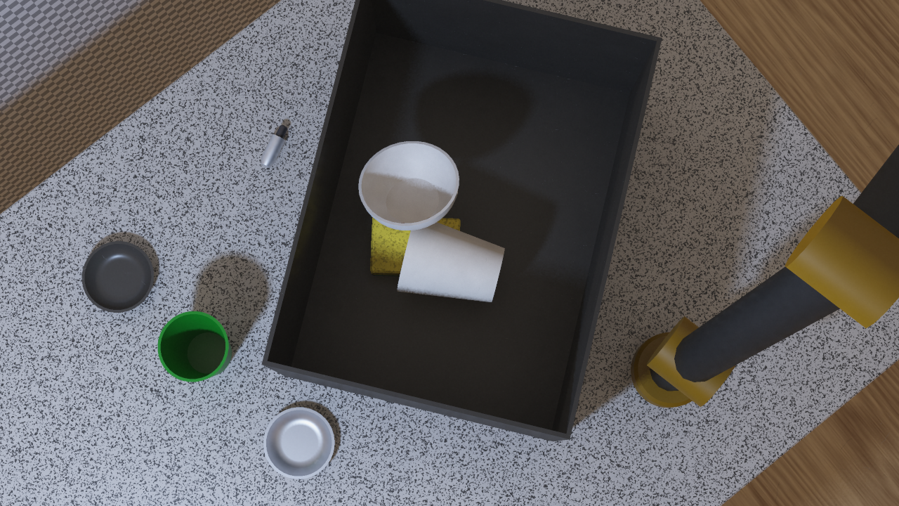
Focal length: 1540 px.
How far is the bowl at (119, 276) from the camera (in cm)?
164.7
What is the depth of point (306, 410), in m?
1.66
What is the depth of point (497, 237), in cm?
170.0
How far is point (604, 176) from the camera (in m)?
1.71
